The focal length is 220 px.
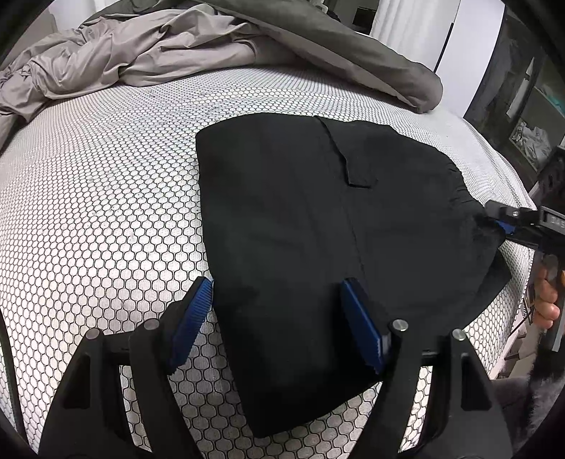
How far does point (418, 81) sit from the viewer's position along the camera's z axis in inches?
16.27

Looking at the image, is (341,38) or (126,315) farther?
(341,38)

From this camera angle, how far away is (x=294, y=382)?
0.081m

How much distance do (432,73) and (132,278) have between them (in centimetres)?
87.9

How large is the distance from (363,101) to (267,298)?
0.524 m

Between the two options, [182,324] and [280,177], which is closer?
[182,324]

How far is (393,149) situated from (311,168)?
0.127 metres

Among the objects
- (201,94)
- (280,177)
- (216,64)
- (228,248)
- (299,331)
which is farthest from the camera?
(216,64)

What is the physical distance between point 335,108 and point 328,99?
4.6 cm

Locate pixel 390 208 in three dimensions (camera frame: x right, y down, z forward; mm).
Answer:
(85, -16, 162)

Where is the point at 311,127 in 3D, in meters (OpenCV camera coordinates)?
(0.026, -0.091, 0.184)

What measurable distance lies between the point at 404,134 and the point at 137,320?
500 millimetres

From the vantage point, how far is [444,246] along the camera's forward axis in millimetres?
152

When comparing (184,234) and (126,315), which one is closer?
(126,315)

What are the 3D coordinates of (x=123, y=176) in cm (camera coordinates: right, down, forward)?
(-16.1, -5.3, 17.9)

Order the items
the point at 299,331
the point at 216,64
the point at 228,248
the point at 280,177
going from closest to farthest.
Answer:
the point at 299,331 < the point at 228,248 < the point at 280,177 < the point at 216,64

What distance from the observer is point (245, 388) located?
0.272ft

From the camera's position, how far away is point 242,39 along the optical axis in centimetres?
40.1

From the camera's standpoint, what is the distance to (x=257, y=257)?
11.5 cm

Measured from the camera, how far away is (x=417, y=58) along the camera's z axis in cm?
141.5

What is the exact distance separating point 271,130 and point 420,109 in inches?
22.95

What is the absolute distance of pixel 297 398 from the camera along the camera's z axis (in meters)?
0.078

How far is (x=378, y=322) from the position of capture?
7.2 centimetres
